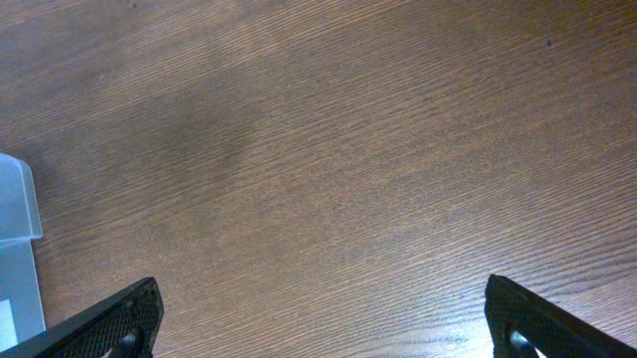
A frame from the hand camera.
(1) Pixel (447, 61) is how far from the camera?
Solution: About 27.1 centimetres.
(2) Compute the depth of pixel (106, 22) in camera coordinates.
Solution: About 28.8 centimetres.
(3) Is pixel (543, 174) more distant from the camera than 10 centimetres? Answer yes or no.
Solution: Yes.
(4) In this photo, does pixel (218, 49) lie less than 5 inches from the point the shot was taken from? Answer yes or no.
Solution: No.
